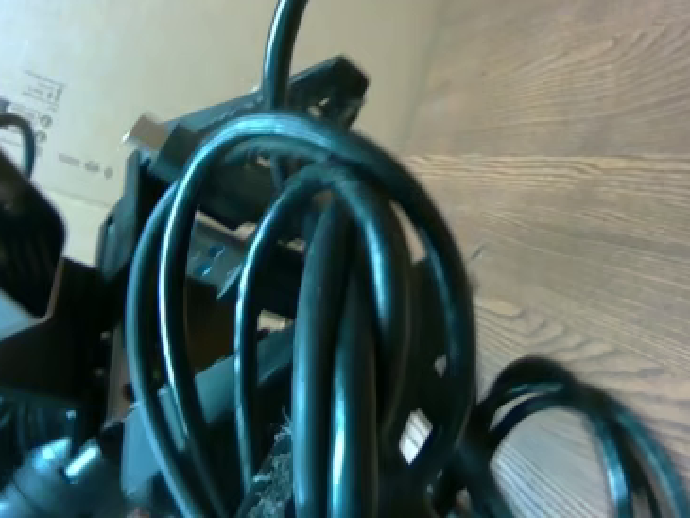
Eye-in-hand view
### Would you say the spot at (681, 220) sits under 770 mm away from the camera?
Yep

### How far is the spot at (590, 433) from me, looking through this camera (mm)?
About 487 mm

### I'm wondering how far the spot at (626, 110) is from the spot at (511, 197). (Unit: mm)
About 167 mm

### What distance separates the spot at (97, 29) from the spot at (681, 220) (mm)?
About 793 mm

### How far into the scene is the spot at (511, 197), counting from the camera (mm)?
About 683 mm

### the depth at the spot at (97, 29) (mm)?
About 866 mm

### How distant is the spot at (48, 326) from the spot at (590, 433) (mm)?
About 437 mm

